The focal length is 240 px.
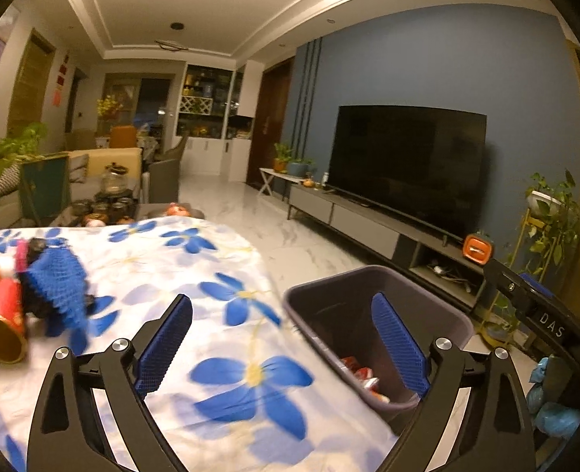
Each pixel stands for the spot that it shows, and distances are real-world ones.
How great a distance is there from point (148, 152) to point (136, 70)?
2.424 metres

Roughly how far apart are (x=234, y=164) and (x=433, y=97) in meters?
3.649

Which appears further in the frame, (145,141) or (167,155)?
(167,155)

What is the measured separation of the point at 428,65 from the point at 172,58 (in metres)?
4.509

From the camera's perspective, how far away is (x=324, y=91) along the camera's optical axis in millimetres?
2405

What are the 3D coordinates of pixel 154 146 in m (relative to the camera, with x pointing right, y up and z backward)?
(-1.978, 1.304, -2.874)

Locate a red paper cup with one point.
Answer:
[1,322]

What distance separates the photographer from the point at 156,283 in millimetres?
238

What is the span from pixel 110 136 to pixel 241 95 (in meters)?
2.574

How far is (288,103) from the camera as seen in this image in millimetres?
3085

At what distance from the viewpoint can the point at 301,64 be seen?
2.722 m

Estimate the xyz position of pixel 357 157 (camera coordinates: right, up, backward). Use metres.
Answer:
(0.588, 0.677, -1.919)

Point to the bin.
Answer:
[366, 296]

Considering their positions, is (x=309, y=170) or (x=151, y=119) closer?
(x=309, y=170)

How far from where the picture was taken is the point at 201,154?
14.549ft

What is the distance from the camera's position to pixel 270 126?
3615 mm

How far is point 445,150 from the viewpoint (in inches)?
48.63

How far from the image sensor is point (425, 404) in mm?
44

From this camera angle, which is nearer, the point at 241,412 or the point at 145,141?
the point at 241,412
